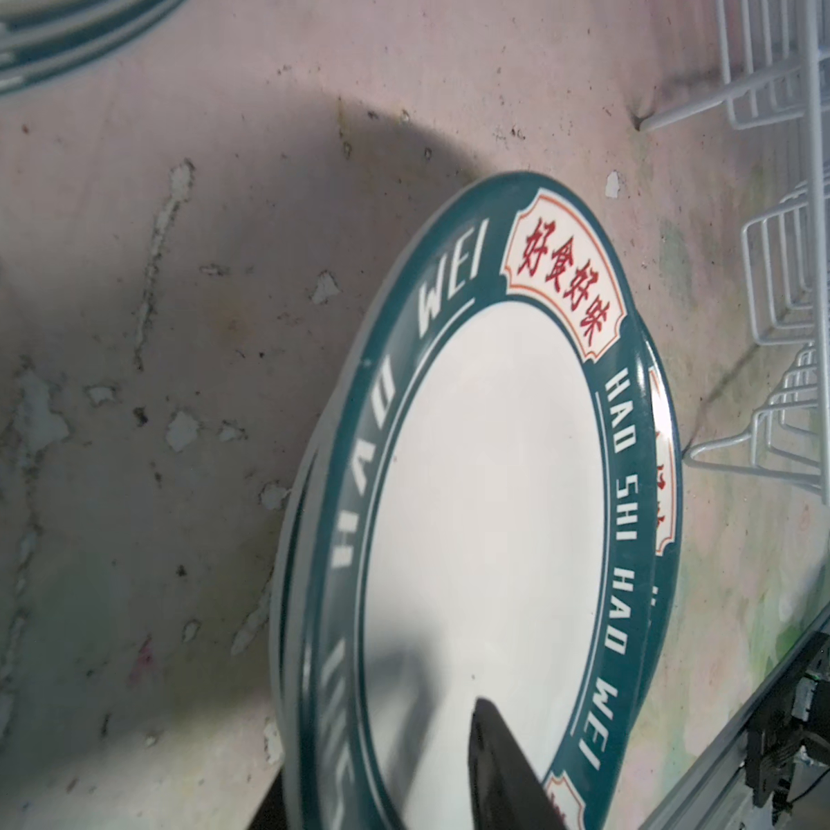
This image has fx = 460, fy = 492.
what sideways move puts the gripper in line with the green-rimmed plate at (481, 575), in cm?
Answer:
Around 2.5 cm right.
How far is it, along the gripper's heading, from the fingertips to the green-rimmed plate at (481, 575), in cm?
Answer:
4.4 cm in the pointing direction.
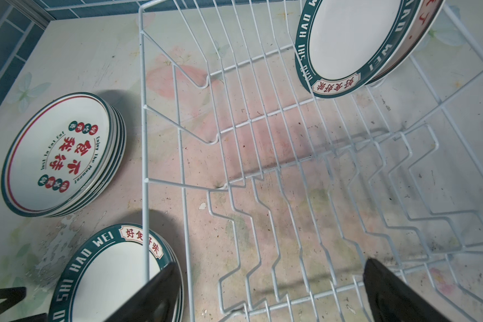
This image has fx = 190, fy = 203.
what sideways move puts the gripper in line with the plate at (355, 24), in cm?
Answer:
Around 11.6 cm right.
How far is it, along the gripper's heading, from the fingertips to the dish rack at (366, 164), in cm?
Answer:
17.2 cm in the pointing direction.
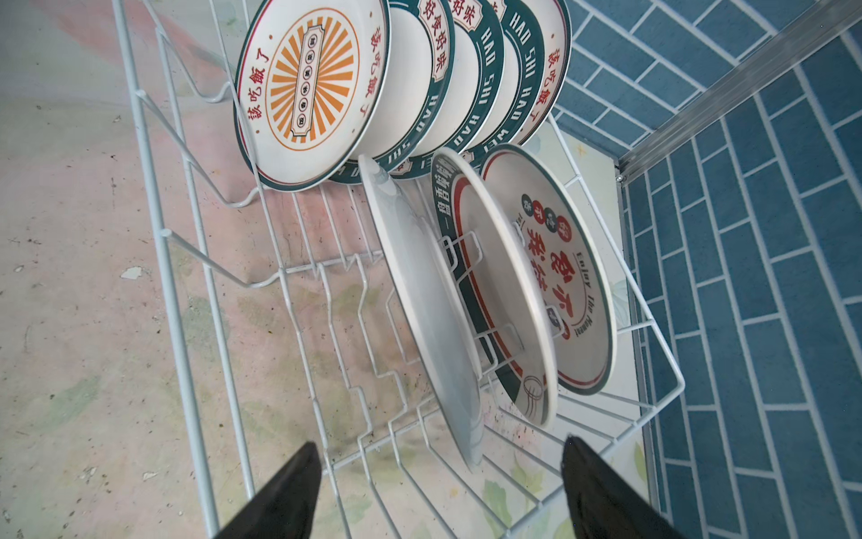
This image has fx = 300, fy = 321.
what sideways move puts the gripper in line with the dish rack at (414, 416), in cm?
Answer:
Around 1.9 cm left.
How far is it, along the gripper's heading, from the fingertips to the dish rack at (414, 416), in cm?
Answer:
13.7 cm in the pointing direction.
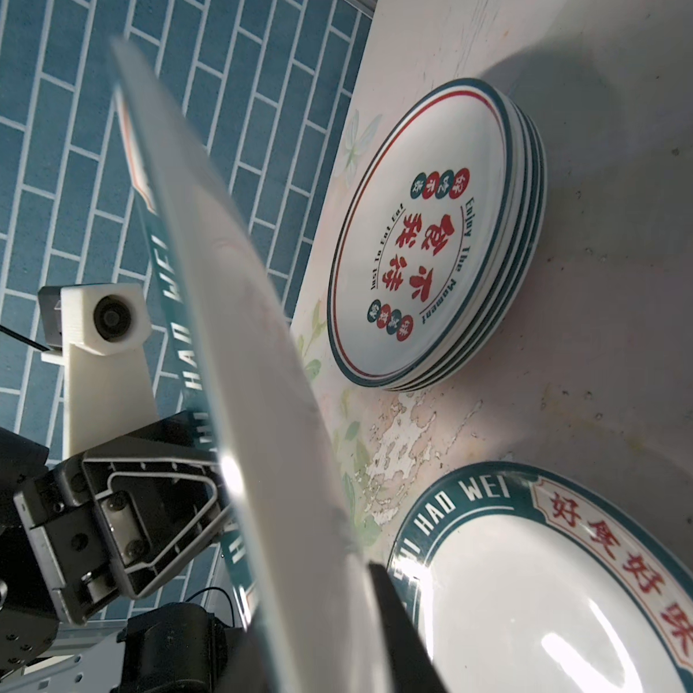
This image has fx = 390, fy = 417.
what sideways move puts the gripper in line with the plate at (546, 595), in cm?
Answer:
Around 10.4 cm right.
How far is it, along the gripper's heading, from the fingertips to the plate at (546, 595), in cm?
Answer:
5.3 cm in the pointing direction.
